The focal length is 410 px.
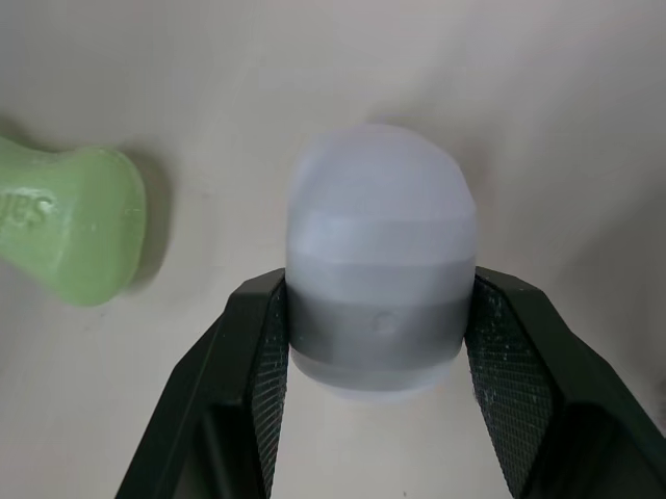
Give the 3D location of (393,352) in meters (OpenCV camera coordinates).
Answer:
(0.012, 0.020, 0.080)

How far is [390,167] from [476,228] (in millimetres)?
22

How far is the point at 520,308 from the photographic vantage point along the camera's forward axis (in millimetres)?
71

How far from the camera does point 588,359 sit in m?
0.06

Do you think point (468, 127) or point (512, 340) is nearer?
point (512, 340)

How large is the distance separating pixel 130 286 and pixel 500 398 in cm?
12.0

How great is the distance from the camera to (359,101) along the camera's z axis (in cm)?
10.4

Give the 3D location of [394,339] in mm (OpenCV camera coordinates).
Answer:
(12, 17, 79)

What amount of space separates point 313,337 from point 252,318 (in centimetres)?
1.7

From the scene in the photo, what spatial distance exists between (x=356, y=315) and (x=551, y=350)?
3.3 cm

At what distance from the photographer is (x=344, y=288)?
0.255 feet

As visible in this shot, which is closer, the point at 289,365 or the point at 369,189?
the point at 369,189

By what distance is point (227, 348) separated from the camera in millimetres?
66

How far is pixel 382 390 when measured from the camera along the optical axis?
8.3 centimetres

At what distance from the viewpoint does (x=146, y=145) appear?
0.13 metres

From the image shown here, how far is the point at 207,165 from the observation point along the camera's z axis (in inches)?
4.79

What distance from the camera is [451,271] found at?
79 mm

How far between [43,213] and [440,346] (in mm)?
114

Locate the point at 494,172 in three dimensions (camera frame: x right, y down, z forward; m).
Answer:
(0.037, -0.018, 0.094)

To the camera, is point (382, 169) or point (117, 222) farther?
point (117, 222)
